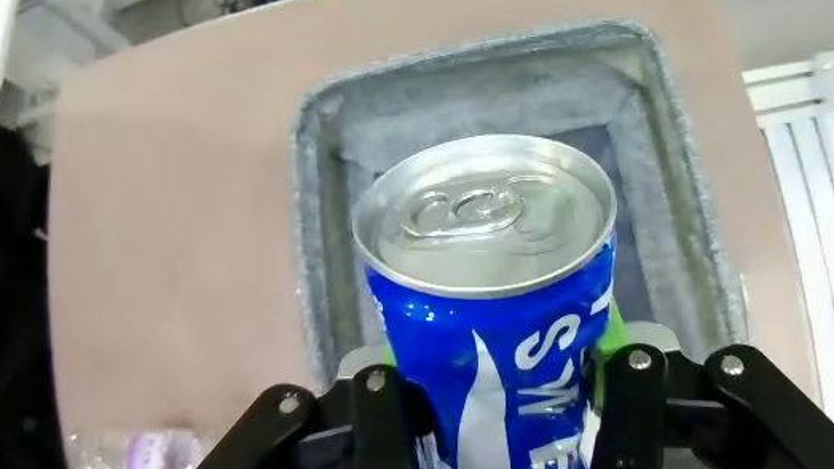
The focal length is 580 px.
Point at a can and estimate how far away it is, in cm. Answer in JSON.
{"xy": [491, 302], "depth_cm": 9.8}
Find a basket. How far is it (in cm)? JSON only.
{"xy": [476, 63], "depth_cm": 34.7}
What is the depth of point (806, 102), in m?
0.52
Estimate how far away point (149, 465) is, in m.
0.30
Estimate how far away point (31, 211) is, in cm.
45.9
